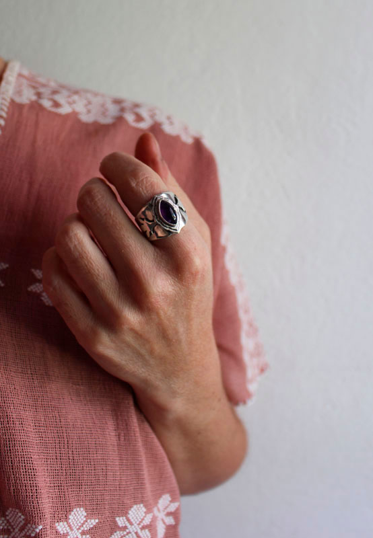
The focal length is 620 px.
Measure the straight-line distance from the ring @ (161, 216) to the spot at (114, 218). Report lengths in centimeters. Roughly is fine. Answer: 2 cm
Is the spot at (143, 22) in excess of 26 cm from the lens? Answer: yes
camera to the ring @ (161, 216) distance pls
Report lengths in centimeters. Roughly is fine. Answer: 29 cm
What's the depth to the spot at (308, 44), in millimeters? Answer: 428 mm
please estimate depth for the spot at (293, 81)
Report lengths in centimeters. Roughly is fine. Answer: 43 cm
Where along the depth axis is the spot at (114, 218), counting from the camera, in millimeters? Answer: 297 mm
